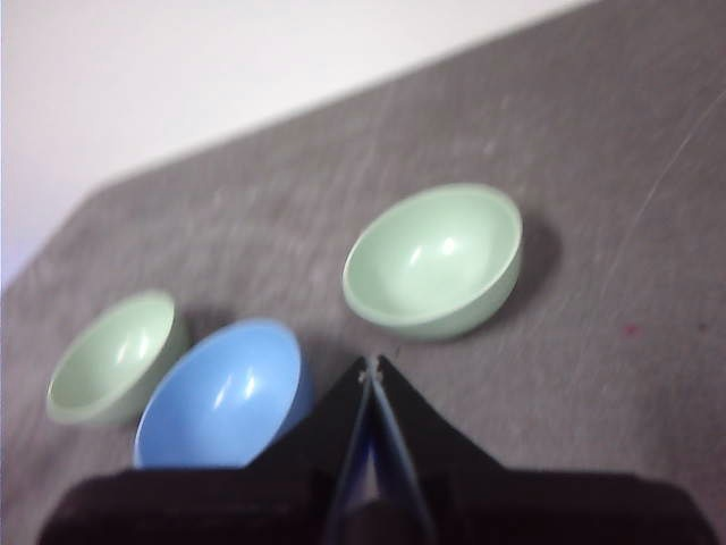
Q: in gripper frame, up/down to the blue bowl at pixel column 238, row 391? (in mm)
A: About 175 millimeters down.
Q: From the fingertips, how far forward (along the gripper axis) is the pale green bowl at pixel column 432, row 267? (in mm)
A: The pale green bowl at pixel column 432, row 267 is 271 millimeters ahead.
Q: Measure the sideways offset of the pale green bowl at pixel column 432, row 267 from the jaws. (in mm)
A: Looks like 50 millimeters to the right.
Q: How far in front of the tool tip does the blue bowl at pixel column 238, row 391 sit along the gripper's axis, ignoring sideways offset? (in mm)
A: Estimated 246 millimeters.
Q: How far to the left or right of where the gripper is pointing is the blue bowl at pixel column 238, row 391? (in mm)
A: I'd say 110 millimeters to the left.
